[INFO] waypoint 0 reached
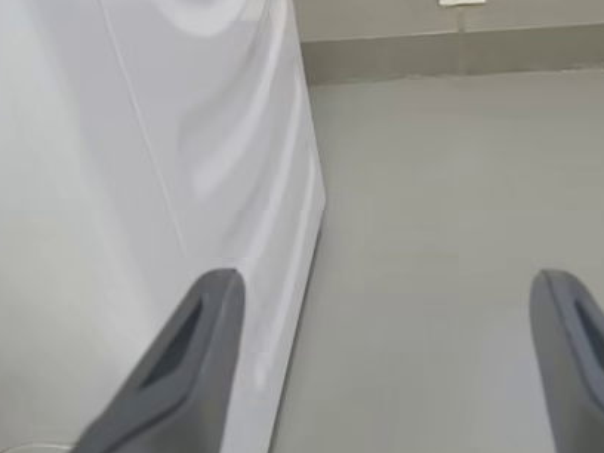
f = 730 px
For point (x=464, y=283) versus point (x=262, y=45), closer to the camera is point (x=262, y=45).
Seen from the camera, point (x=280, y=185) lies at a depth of 0.609 m.
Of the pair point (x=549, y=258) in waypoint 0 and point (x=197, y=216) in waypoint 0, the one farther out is point (x=549, y=258) in waypoint 0.
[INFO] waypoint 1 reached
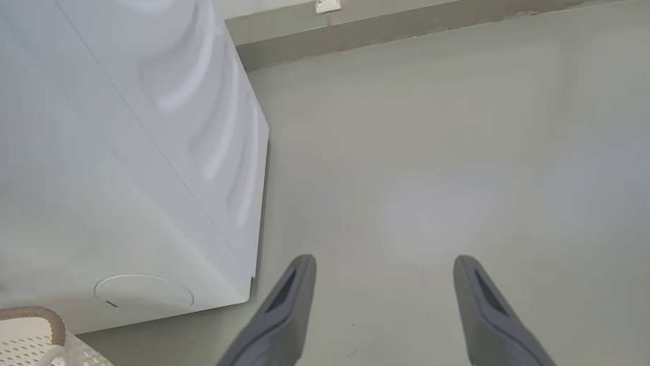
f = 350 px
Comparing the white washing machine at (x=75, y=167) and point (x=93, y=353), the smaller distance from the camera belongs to the white washing machine at (x=75, y=167).
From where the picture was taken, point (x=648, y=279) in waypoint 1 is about 0.335 m away.
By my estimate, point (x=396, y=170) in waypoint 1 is 0.568 m from the camera.
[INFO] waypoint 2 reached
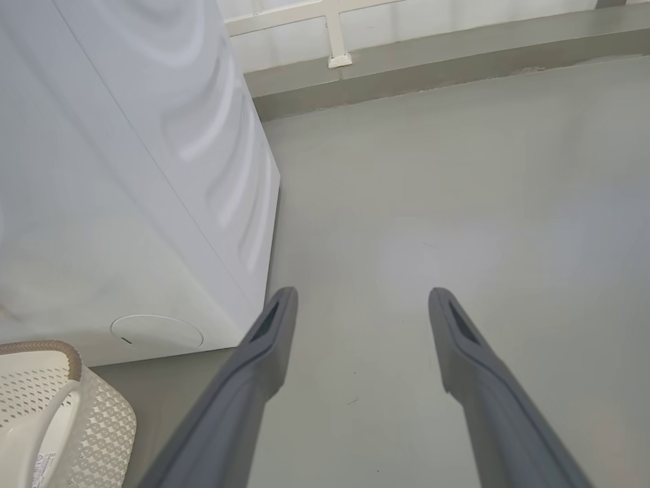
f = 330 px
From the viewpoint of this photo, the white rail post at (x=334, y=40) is 0.838 m away.
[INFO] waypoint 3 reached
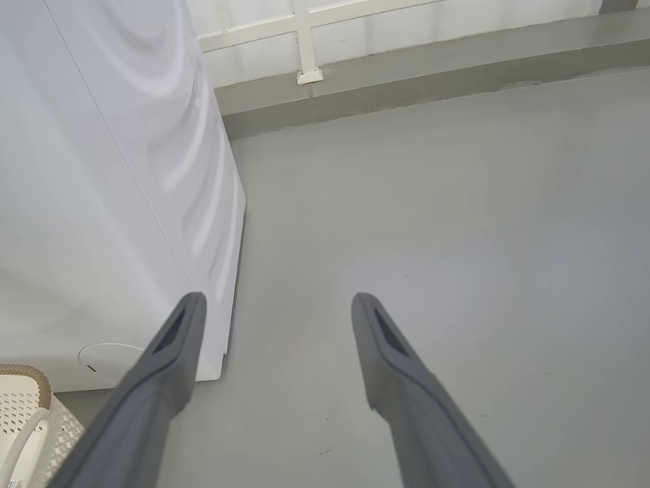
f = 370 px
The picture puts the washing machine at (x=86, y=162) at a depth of 0.233 m.
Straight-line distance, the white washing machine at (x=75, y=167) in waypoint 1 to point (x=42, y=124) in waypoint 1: 0.040 m.
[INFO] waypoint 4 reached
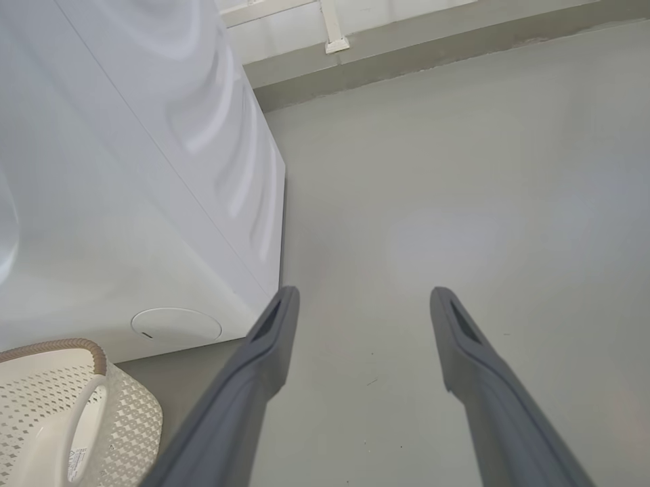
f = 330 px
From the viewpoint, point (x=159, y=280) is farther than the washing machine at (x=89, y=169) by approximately 0.102 m.
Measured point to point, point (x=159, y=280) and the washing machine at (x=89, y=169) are 0.138 m apart.
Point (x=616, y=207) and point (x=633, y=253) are 0.080 m apart.
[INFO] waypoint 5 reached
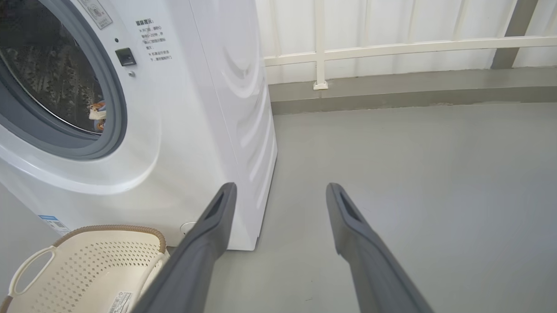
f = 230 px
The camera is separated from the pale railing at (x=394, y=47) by 0.884 m.
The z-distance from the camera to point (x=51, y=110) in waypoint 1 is 0.260 m.
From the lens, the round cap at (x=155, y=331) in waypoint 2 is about 0.418 m away.
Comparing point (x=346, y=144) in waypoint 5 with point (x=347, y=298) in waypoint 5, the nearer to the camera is point (x=347, y=298) in waypoint 5.
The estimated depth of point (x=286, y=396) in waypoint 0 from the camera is 0.616 m.
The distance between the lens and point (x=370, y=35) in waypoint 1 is 0.881 m.
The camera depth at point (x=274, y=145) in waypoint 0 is 0.591 m.
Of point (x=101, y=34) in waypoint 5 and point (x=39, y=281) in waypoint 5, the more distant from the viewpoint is point (x=39, y=281) in waypoint 5.
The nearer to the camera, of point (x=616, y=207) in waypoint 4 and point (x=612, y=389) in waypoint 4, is point (x=612, y=389) in waypoint 4.
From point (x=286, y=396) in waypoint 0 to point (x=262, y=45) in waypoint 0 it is 0.287 m.
